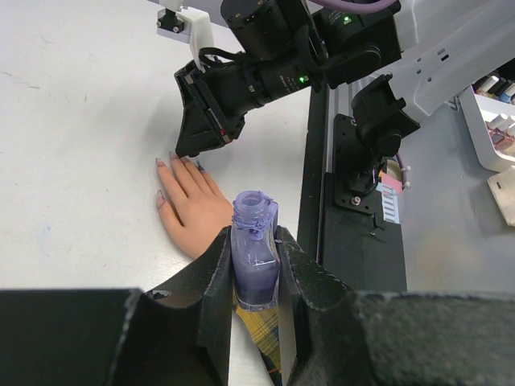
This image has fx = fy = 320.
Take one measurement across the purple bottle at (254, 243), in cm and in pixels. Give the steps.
Actual size: about 4.9 cm
Opposite edges: (253, 190), (257, 310)
Size in the image = sqrt((257 - 253)^2 + (310 - 190)^2) = 120 px
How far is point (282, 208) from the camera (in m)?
0.456
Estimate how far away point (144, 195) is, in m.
0.408
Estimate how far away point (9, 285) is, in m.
0.320
